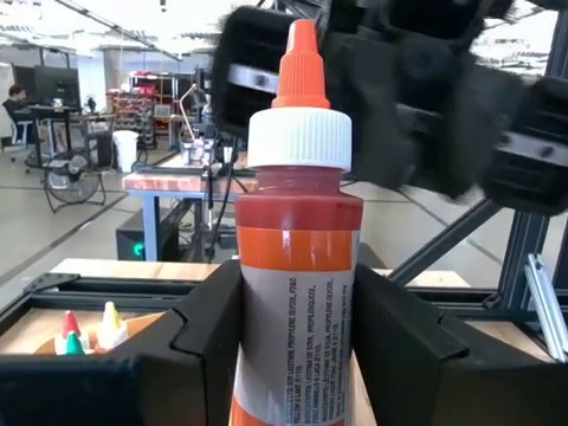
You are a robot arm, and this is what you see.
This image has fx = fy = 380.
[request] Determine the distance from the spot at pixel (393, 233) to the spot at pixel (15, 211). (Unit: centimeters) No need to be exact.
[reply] About 364 centimeters, straight-line.
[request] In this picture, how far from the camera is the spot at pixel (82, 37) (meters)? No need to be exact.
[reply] The spot at pixel (82, 37) sits about 4.77 meters away.
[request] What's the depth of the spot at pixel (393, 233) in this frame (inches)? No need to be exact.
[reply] I'd say 136 inches.
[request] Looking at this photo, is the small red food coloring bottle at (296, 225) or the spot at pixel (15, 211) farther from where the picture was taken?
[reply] The more distant is the spot at pixel (15, 211).
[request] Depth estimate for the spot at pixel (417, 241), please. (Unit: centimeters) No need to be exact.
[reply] It's 328 centimeters away.
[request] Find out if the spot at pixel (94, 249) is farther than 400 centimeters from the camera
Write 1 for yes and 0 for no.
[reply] 0
